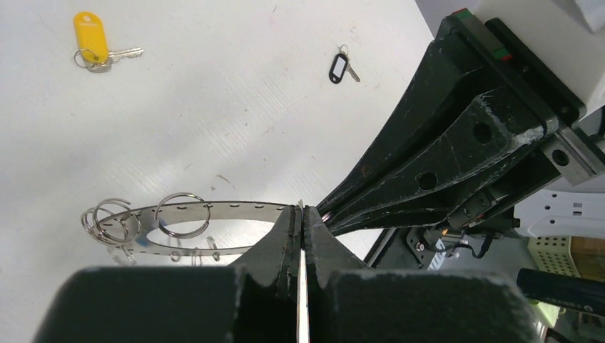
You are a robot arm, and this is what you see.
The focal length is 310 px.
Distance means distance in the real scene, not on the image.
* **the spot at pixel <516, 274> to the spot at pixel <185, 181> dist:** 0.767 m
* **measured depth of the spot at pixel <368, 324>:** 0.030 m
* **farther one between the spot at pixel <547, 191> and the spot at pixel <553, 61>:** The spot at pixel <547, 191>
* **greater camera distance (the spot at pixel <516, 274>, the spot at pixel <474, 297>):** The spot at pixel <516, 274>
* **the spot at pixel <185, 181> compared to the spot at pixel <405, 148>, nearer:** The spot at pixel <405, 148>
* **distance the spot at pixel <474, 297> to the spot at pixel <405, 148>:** 0.116 m
